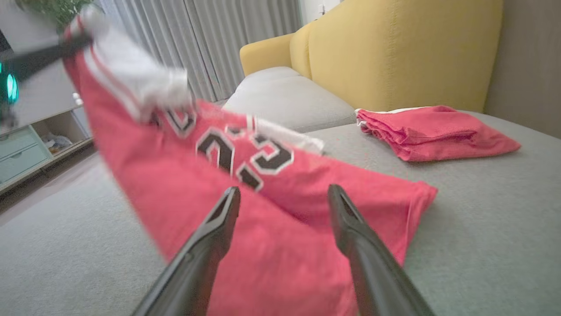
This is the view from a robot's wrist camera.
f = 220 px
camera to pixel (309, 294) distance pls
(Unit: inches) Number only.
6

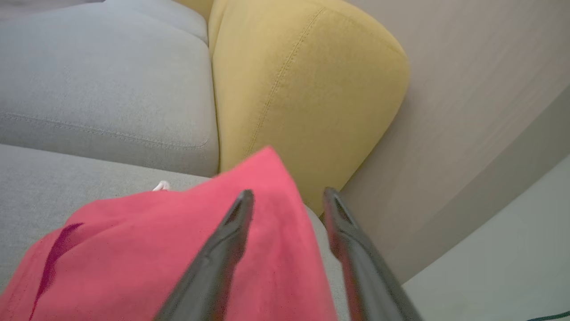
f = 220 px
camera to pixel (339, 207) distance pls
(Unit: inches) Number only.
4

